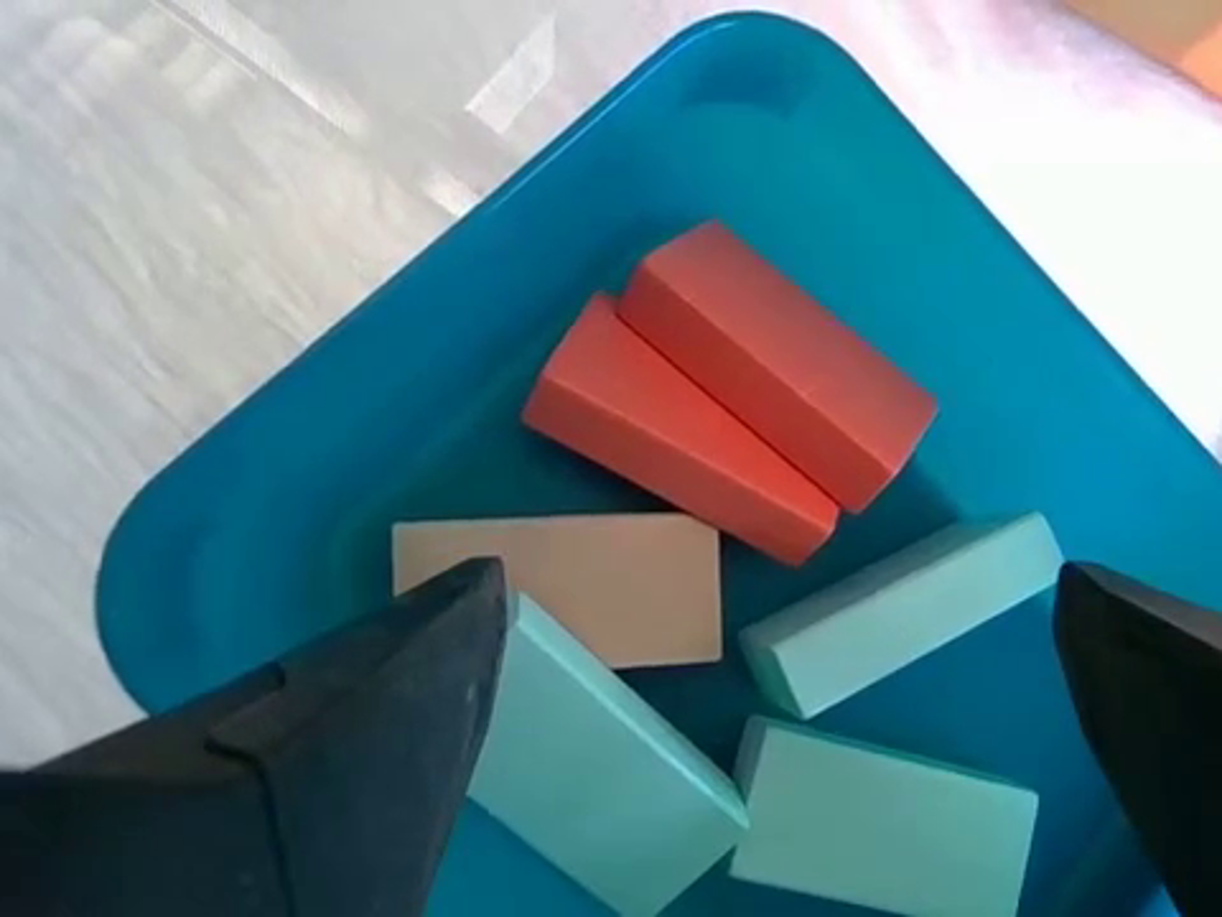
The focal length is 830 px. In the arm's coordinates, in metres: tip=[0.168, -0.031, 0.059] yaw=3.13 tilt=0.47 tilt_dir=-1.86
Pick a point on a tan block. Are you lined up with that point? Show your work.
Tan block: pixel (619, 571)
Where the gripper would land: (728, 578)
Offset right in the image ≈ -0.021 m
Offset up in the image ≈ 0.002 m
Image right, in the arm's axes = (cos(yaw), sin(yaw)) = (cos(3.13), sin(3.13)) = (-1.000, 0.012)
Image up, in the arm's axes = (-sin(yaw), cos(yaw)) = (-0.012, -1.000)
Move = offset right × image right + offset up × image up = -0.021 × (-1.000, 0.012) + 0.002 × (-0.012, -1.000) = (0.021, -0.002) m
Target = tip + move = (0.168, -0.031) + (0.021, -0.002) = (0.189, -0.033) m
Length of the move = √(0.021² + (-0.002)²) = 0.021 m
Lined up (within 0.02 m)? 0.021 ≥ 0.02, so no
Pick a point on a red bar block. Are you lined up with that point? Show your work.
Red bar block: pixel (614, 406)
Where the gripper would land: (728, 578)
Offset right in the image ≈ -0.023 m
Offset up in the image ≈ 0.031 m
Image right, in the arm's axes = (cos(yaw), sin(yaw)) = (cos(3.13), sin(3.13)) = (-1.000, 0.012)
Image up, in the arm's axes = (-sin(yaw), cos(yaw)) = (-0.012, -1.000)
Move = offset right × image right + offset up × image up = -0.023 × (-1.000, 0.012) + 0.031 × (-0.012, -1.000) = (0.023, -0.031) m
Target = tip + move = (0.168, -0.031) + (0.023, -0.031) = (0.191, -0.062) m
Length of the move = √(0.023² + (-0.031)²) = 0.039 m
Lined up (within 0.02 m)? 0.039 ≥ 0.02, so no
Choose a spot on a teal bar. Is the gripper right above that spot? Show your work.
Teal bar: pixel (892, 831)
Where the gripper would land: (728, 578)
Offset right in the image ≈ 0.033 m
Offset up in the image ≈ -0.050 m
Image right, in the arm's axes = (cos(yaw), sin(yaw)) = (cos(3.13), sin(3.13)) = (-1.000, 0.012)
Image up, in the arm's axes = (-sin(yaw), cos(yaw)) = (-0.012, -1.000)
Move = offset right × image right + offset up × image up = 0.033 × (-1.000, 0.012) + (-0.050) × (-0.012, -1.000) = (-0.032, 0.050) m
Target = tip + move = (0.168, -0.031) + (-0.032, 0.050) = (0.136, 0.019) m
Length of the move = √((-0.032)² + 0.050²) = 0.059 m
Lined up (within 0.02 m)? 0.059 ≥ 0.02, so no
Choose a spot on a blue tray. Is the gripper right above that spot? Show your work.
Blue tray: pixel (749, 136)
Where the gripper would land: (728, 578)
Offset right in the image ≈ -0.002 m
Offset up in the image ≈ 0.075 m
Image right, in the arm's axes = (cos(yaw), sin(yaw)) = (cos(3.13), sin(3.13)) = (-1.000, 0.012)
Image up, in the arm's axes = (-sin(yaw), cos(yaw)) = (-0.012, -1.000)
Move = offset right × image right + offset up × image up = -0.002 × (-1.000, 0.012) + 0.075 × (-0.012, -1.000) = (0.001, -0.075) m
Target = tip + move = (0.168, -0.031) + (0.001, -0.075) = (0.169, -0.106) m
Length of the move = √(0.001² + (-0.075)²) = 0.075 m
Lined up (within 0.02 m)? 0.075 ≥ 0.02, so no
